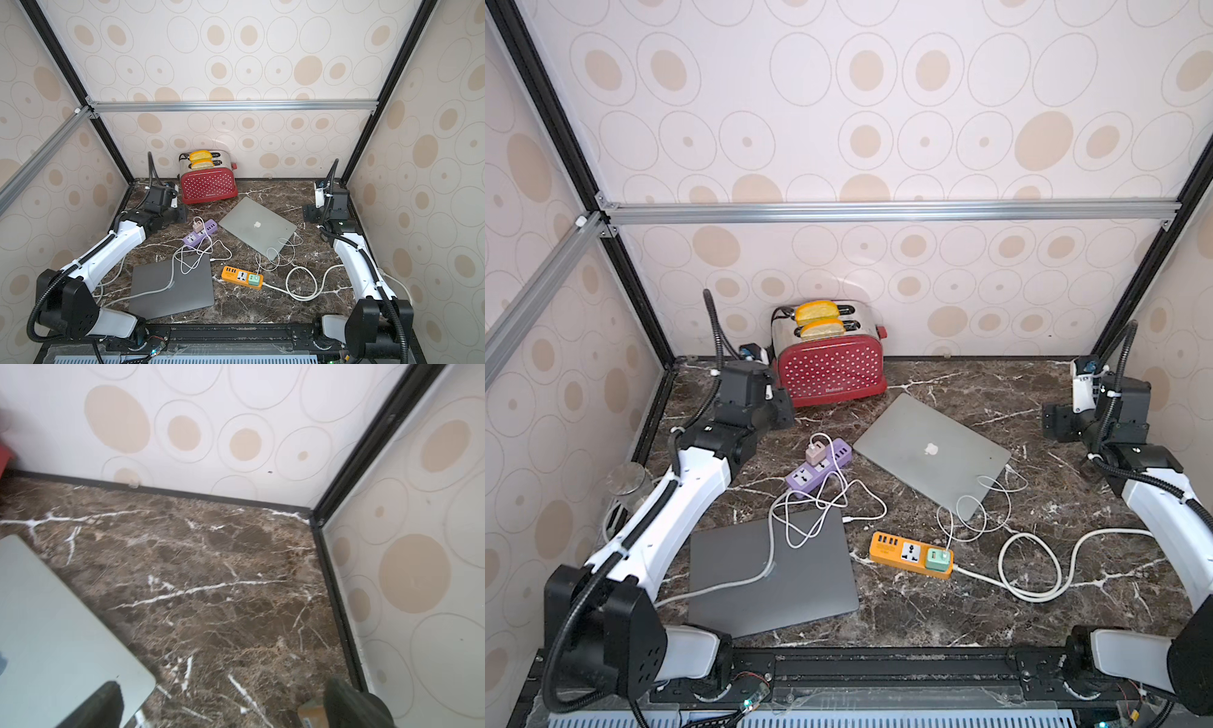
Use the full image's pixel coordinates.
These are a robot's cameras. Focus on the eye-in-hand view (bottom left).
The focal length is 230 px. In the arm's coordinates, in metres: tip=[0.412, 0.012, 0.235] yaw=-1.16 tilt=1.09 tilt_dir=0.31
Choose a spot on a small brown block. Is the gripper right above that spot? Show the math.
Small brown block: at (313, 718)
Going straight down, the gripper lands at: (191, 718)
Offset right in the picture ≈ 0.135 m
Offset up in the picture ≈ 0.000 m
Picture right, in the arm's axes = (cos(yaw), sin(yaw)) = (cos(-1.16), sin(-1.16)) = (0.399, -0.917)
Picture up, in the arm's axes = (-sin(yaw), cos(yaw)) = (0.917, 0.399)
Move = offset right * picture right + offset up * picture up = 0.135 * (0.399, -0.917) + 0.000 * (0.917, 0.399) = (0.054, -0.124) m
Target = tip + move = (0.412, 0.012) + (0.054, -0.124) = (0.466, -0.112) m
Length of the move = sqrt(0.054^2 + (-0.124)^2) = 0.135 m
Lined up (within 0.02 m)? 0.135 >= 0.02, so no
